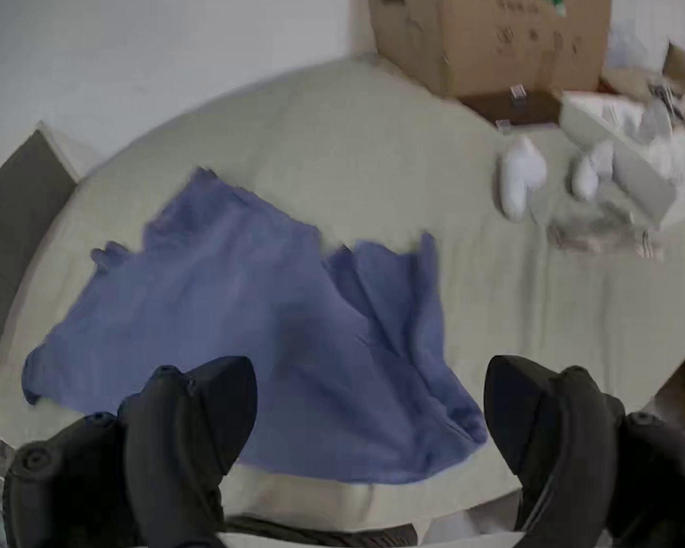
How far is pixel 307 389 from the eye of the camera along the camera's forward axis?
21.7 centimetres

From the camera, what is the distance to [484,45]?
14.74 inches

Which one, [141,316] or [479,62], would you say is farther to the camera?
[479,62]

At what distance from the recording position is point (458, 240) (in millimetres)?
282

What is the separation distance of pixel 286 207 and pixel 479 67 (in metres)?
0.486

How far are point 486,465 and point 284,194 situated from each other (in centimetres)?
39.2

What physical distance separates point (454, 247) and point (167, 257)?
0.359 meters

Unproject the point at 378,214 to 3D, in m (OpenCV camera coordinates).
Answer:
(0.042, -0.070, 0.325)

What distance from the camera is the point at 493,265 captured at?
0.257m

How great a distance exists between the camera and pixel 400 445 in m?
0.184

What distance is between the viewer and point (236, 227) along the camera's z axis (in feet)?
1.070

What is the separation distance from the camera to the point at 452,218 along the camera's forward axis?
301 mm

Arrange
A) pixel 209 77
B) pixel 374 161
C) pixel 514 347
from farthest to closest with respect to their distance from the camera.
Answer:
pixel 209 77
pixel 374 161
pixel 514 347

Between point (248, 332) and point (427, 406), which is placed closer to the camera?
point (427, 406)

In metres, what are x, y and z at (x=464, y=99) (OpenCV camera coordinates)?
(0.251, -0.360, 0.464)

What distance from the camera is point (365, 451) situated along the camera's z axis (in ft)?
0.612

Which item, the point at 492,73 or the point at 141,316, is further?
the point at 492,73

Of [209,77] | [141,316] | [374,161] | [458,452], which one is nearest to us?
[458,452]

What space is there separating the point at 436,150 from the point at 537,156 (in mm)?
152

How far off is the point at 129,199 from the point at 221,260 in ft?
1.431

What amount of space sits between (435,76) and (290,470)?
2.273 ft

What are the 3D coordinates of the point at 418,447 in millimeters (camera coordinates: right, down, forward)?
(54, 132, 181)

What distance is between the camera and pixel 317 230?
0.324m
